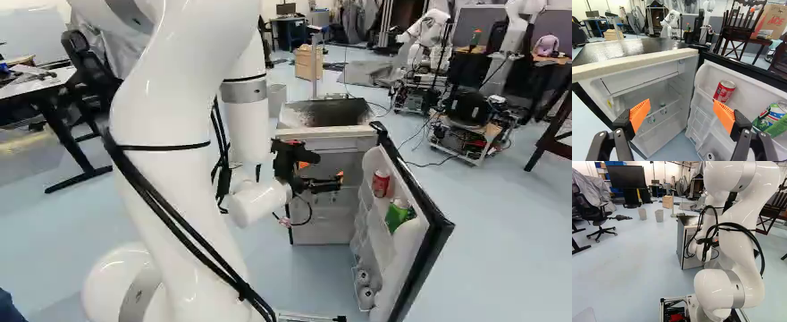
ok so the red can at pixel (724, 91) and pixel (595, 127), which one is further away from the camera in this shot
Use a full sentence. -> Looking at the red can at pixel (724, 91) and pixel (595, 127), the one further back is pixel (595, 127).
is pixel (750, 91) nearer to camera compared to pixel (723, 62)
Reply YES or NO. -> YES
Distance, the red can at pixel (724, 91) to pixel (595, 127)? Roughly is fine. Use a full sentence. -> The red can at pixel (724, 91) and pixel (595, 127) are 126 centimetres apart.
Which of pixel (752, 133) and pixel (631, 54) is at the greater distance from the camera? Use a full sentence. -> Of the two, pixel (752, 133) and pixel (631, 54), the farther is pixel (631, 54).
how far away is pixel (697, 8) from the camera in this shot
Roughly is fine. Use a full sentence. -> As far as I can tell, pixel (697, 8) is 313 centimetres from the camera.
how far away is pixel (693, 131) from the camera in this shot
Roughly is fine. Use a full sentence. -> The camera is separated from pixel (693, 131) by 61 centimetres.
